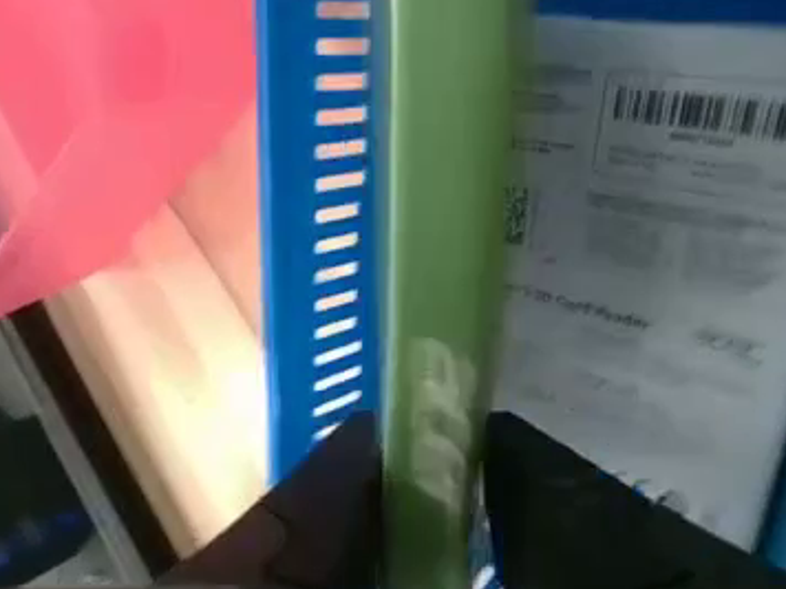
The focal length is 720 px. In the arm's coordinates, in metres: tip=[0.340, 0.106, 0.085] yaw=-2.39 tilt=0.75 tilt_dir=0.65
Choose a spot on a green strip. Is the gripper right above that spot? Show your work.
Green strip: pixel (436, 245)
Spot straight below the gripper: (626, 341)
Gap right in the picture ≈ 0.016 m, after correcting for the viewing angle (in raw pixels, the point is left of the landing spot)
Gap up in the picture ≈ 0.035 m
Picture right, in the arm's axes = (cos(yaw), sin(yaw)) = (cos(-2.39), sin(-2.39)) = (-0.731, -0.683)
Picture up, in the arm's axes = (-sin(yaw), cos(yaw)) = (0.683, -0.731)
Move = gap right · picture right + gap up · picture up = 0.016 · (-0.731, -0.683) + 0.035 · (0.683, -0.731) = (0.012, -0.037) m
New position = tip + move = (0.340, 0.106) + (0.012, -0.037) = (0.352, 0.069) m
Distance to move = √(0.012² + (-0.037)²) = 0.039 m
Lined up (within 0.02 m)? 0.039 ≥ 0.02, so no
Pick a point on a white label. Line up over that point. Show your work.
White label: pixel (672, 245)
Spot straight below the gripper: (626, 341)
Gap right in the picture ≈ 0.007 m
Gap up in the picture ≈ 0.022 m
Picture right, in the arm's axes = (cos(yaw), sin(yaw)) = (cos(-2.39), sin(-2.39)) = (-0.731, -0.683)
Picture up, in the arm's axes = (-sin(yaw), cos(yaw)) = (0.683, -0.731)
Move = gap right · picture right + gap up · picture up = 0.007 · (-0.731, -0.683) + 0.022 · (0.683, -0.731) = (0.010, -0.021) m
New position = tip + move = (0.340, 0.106) + (0.010, -0.021) = (0.350, 0.085) m
Distance to move = √(0.010² + (-0.021)²) = 0.023 m
Lined up to begin with (within 0.02 m)? 0.023 ≥ 0.02, so no
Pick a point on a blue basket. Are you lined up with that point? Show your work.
Blue basket: pixel (319, 201)
Spot straight below the gripper: (626, 341)
Gap right in the picture ≈ -0.050 m
Gap up in the picture ≈ 0.030 m
Picture right, in the arm's axes = (cos(yaw), sin(yaw)) = (cos(-2.39), sin(-2.39)) = (-0.731, -0.683)
Picture up, in the arm's axes = (-sin(yaw), cos(yaw)) = (0.683, -0.731)
Move = gap right · picture right + gap up · picture up = -0.050 · (-0.731, -0.683) + 0.030 · (0.683, -0.731) = (0.057, 0.012) m
New position = tip + move = (0.340, 0.106) + (0.057, 0.012) = (0.397, 0.118) m
Distance to move = √(0.057² + 0.012²) = 0.058 m
Lined up (within 0.02 m)? 0.058 ≥ 0.02, so no
